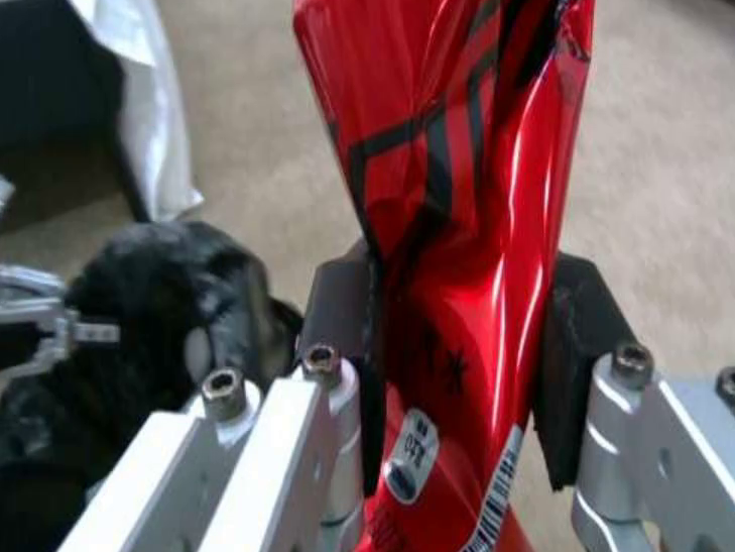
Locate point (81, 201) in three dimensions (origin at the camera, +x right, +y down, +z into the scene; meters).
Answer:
(-0.540, -0.107, 0.971)

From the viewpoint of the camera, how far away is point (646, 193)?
869 millimetres

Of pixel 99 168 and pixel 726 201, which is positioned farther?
pixel 99 168

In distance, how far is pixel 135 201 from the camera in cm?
88.1

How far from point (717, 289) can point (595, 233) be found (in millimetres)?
194

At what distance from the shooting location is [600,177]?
904 mm

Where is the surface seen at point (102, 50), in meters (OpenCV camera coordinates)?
(-0.385, -0.247, 0.741)

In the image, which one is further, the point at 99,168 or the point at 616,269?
the point at 99,168

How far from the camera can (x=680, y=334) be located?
69.6 centimetres

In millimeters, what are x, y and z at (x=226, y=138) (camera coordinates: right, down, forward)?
(-297, -219, 1066)

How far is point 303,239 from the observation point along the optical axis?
0.877m

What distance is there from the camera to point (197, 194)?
37.17 inches

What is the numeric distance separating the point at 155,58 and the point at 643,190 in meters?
0.853

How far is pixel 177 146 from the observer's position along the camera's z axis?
2.828 feet

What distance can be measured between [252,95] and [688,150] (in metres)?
0.941

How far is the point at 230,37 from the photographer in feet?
4.363

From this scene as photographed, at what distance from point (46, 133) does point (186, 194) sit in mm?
217

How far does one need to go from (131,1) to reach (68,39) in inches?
3.74

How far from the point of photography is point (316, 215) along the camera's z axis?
91.2cm

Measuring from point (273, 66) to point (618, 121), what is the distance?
80.6cm

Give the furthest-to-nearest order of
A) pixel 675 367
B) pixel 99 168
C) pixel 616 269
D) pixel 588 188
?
pixel 99 168, pixel 588 188, pixel 616 269, pixel 675 367

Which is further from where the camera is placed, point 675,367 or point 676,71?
point 676,71

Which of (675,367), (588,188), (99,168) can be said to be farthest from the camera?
(99,168)
